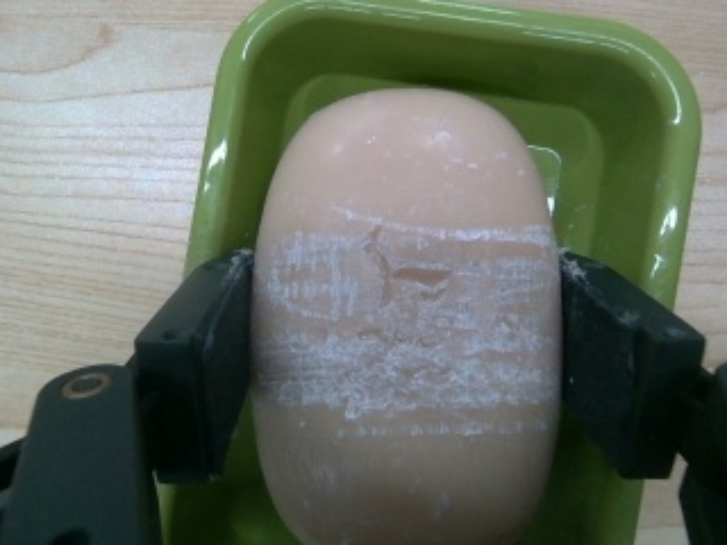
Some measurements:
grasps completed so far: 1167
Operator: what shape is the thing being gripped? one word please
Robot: oval
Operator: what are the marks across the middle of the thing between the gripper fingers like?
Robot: white, flaky scuffs and scratches
Operator: Please tell me the depth of the green soap dish at (457, 57) as seen from the camera. Answer in millimeters. A rough figure will do.
Robot: 87
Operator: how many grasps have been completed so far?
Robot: 1167 grasps have been completed so far.
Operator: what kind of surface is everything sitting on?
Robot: it's a light surface with a wood grain look.
